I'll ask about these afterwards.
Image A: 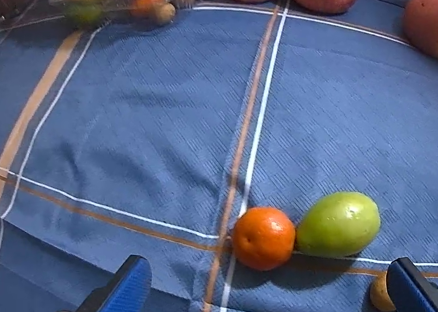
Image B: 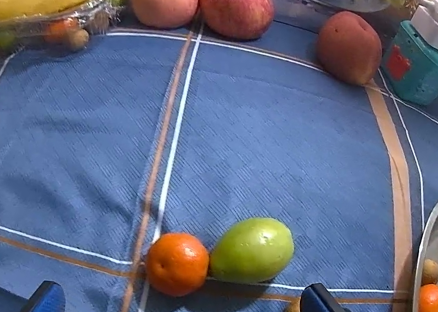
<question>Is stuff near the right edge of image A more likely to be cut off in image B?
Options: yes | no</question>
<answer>no</answer>
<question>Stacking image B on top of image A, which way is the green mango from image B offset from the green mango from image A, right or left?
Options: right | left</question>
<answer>left</answer>
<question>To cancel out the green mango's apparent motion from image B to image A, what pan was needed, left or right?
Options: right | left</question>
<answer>right</answer>
